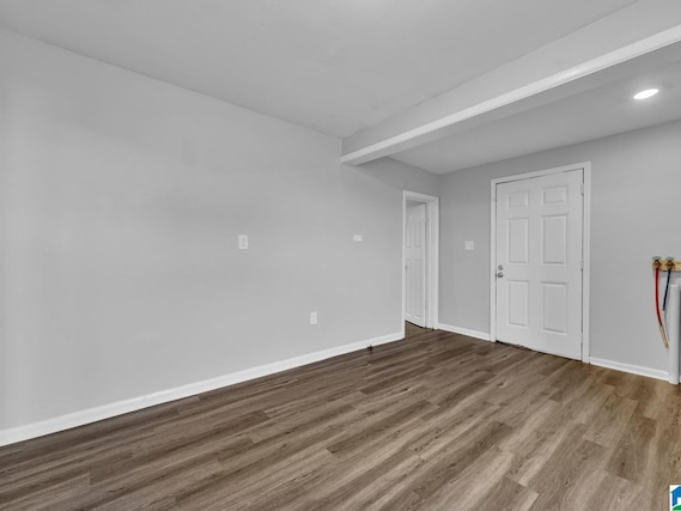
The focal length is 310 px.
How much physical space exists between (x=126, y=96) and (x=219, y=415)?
2.45m

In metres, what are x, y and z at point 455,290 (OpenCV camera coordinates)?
(1.72, 0.52, 4.50)

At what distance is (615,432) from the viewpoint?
1927 millimetres

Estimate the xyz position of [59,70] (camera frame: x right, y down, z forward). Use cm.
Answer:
(-187, -124, 215)

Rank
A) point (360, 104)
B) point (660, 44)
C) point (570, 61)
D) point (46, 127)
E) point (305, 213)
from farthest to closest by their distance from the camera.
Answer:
point (305, 213)
point (360, 104)
point (46, 127)
point (570, 61)
point (660, 44)

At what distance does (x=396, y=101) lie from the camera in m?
2.67

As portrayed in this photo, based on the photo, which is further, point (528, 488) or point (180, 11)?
point (180, 11)

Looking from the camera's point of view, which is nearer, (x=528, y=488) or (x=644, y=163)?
(x=528, y=488)

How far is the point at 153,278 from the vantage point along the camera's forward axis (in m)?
2.46

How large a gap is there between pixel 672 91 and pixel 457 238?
8.48ft

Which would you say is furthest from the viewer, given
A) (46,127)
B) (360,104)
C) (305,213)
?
(305,213)

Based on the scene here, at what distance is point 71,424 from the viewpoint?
217 cm

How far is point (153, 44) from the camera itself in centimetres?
207

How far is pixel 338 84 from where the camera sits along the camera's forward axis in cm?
246

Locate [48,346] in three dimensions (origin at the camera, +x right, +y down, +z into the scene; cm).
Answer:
(-190, 60, 211)

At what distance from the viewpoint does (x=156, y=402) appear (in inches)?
97.2

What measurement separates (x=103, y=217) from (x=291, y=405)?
76.7 inches

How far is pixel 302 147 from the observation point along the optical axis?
129 inches

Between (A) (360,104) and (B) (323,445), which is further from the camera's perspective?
(A) (360,104)

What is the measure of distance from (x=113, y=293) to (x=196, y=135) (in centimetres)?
140

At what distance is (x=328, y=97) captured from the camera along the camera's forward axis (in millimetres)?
2676

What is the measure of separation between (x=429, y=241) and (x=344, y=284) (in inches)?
71.9

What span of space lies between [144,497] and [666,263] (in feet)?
14.0
